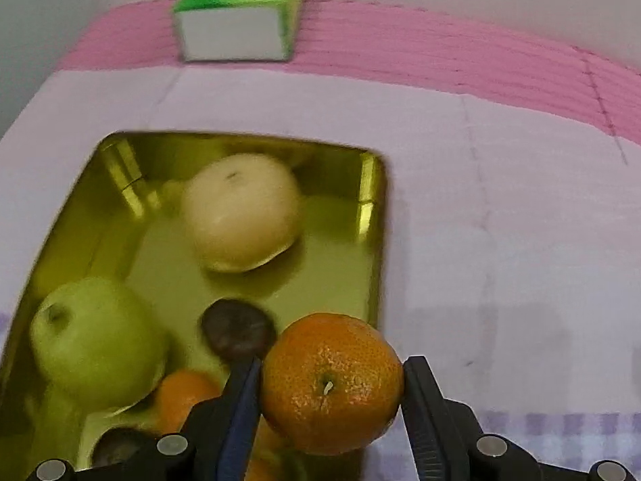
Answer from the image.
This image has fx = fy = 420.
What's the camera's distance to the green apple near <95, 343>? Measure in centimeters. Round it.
Depth: 15 centimeters.
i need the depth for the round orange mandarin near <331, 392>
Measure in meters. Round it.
The camera is 0.10 meters from the round orange mandarin near <331, 392>.
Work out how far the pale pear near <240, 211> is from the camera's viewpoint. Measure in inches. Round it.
8 inches from the camera.
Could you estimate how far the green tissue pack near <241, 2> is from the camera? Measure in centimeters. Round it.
The depth is 28 centimeters.
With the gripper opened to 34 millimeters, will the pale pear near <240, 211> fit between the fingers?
no
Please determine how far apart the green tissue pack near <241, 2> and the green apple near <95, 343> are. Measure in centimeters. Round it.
27 centimeters or so.
